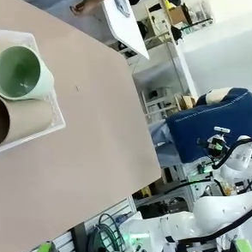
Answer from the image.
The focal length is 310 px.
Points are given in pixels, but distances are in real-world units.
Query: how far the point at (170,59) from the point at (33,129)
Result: 411 centimeters
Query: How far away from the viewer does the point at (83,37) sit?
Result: 104 centimeters
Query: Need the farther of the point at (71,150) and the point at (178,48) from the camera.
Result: the point at (178,48)
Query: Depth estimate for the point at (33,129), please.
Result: 55 centimeters
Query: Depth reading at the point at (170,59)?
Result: 446 centimeters
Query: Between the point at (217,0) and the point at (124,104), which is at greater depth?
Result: the point at (217,0)
